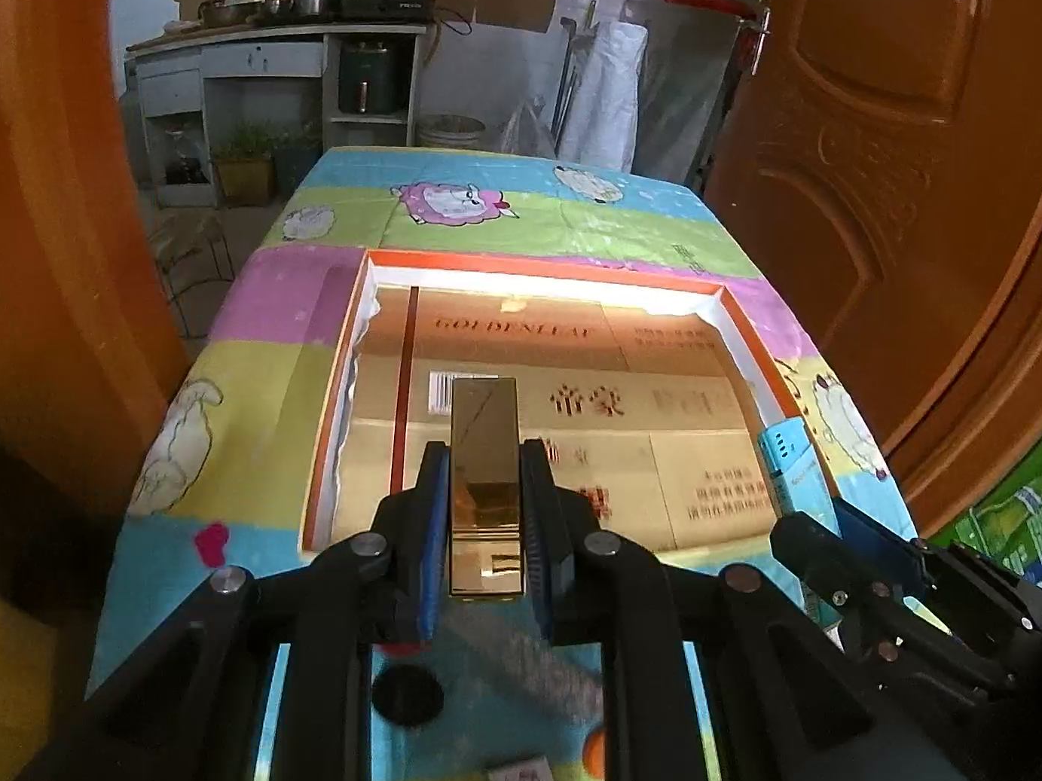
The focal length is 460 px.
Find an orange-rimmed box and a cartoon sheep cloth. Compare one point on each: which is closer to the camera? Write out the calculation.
Orange-rimmed box: pixel (649, 385), depth ≈ 29.9 cm
Cartoon sheep cloth: pixel (444, 204), depth ≈ 47.3 cm
Compare the depths: 29.9 < 47.3
Closer: orange-rimmed box
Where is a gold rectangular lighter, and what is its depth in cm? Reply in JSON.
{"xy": [485, 483], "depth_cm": 11.0}
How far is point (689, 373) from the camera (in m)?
0.313
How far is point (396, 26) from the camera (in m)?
1.249
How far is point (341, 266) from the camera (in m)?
0.363
